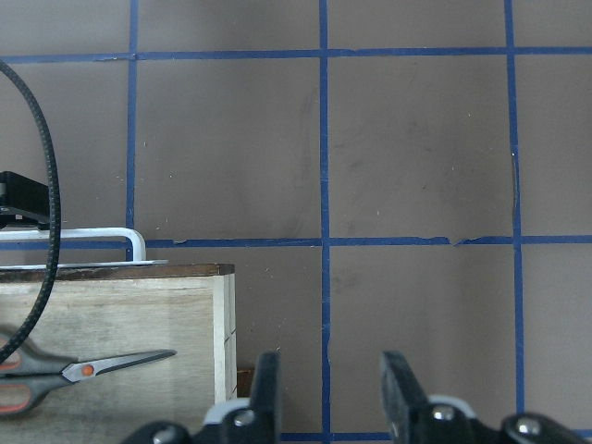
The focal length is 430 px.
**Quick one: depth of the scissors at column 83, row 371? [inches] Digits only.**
14.3

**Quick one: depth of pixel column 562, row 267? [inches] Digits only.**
20.9

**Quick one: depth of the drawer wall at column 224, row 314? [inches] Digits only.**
14.3

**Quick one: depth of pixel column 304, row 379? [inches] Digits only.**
20.8

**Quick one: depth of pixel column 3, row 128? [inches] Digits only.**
21.4

